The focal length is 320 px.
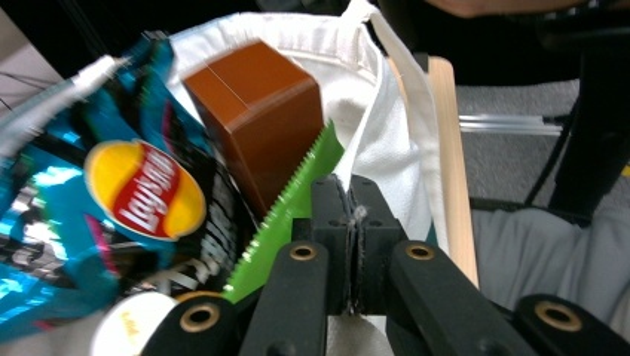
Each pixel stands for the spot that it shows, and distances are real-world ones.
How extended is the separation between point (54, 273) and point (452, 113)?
402 millimetres

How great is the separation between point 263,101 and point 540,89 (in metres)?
1.529

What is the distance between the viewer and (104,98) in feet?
0.533

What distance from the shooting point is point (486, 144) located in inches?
45.90

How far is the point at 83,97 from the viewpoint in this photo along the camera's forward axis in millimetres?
155

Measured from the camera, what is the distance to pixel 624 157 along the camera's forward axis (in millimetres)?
396

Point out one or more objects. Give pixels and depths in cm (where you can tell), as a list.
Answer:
- green packet (288,215)
- brown box (260,111): 13.8 cm

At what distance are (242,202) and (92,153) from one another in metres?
0.093

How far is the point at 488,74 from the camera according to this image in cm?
107.8

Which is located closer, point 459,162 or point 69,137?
point 69,137

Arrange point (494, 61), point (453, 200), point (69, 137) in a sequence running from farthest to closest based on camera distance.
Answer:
1. point (494, 61)
2. point (453, 200)
3. point (69, 137)

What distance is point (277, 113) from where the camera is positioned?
143mm

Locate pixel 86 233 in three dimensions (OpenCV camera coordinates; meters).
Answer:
(-0.096, 0.023, 0.135)

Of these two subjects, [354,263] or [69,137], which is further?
[69,137]

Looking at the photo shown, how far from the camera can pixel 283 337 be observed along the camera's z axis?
0.162 ft

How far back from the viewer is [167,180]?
0.174m

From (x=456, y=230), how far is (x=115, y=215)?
0.274 meters

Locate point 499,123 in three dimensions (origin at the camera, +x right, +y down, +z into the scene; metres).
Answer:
(0.695, -0.206, 1.203)
